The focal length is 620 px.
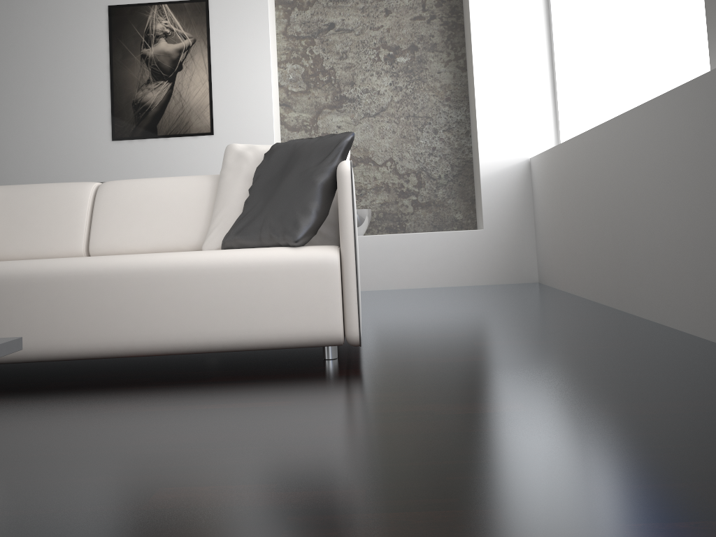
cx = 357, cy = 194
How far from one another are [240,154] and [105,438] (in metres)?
1.46

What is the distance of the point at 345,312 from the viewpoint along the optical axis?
1.98 m

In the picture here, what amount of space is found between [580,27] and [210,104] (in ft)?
8.86

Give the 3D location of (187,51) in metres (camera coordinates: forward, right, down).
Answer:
(4.48, -1.24, -1.04)

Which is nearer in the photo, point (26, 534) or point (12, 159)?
point (26, 534)

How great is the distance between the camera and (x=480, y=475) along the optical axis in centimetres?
104

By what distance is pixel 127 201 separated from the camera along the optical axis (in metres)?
2.60

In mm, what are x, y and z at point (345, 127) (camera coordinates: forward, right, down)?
(4686, -98, -510)

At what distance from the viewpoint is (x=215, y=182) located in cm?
264

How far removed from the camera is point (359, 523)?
0.89 m

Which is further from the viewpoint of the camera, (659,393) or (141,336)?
(141,336)

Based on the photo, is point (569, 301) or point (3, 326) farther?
point (569, 301)

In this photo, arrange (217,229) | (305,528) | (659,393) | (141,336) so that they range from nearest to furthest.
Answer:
(305,528)
(659,393)
(141,336)
(217,229)

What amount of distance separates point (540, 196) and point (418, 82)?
4.20 ft

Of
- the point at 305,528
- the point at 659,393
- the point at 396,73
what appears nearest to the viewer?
the point at 305,528

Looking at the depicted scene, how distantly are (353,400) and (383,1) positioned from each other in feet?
12.4

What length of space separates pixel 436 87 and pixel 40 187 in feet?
9.60

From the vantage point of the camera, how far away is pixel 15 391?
1828mm

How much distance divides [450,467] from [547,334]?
1.34 meters

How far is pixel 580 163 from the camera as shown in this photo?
3.26 m

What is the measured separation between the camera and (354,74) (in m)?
4.71

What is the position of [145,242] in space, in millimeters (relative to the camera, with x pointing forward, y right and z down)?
(2534, -874, 199)

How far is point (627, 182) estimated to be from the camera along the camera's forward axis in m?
2.65
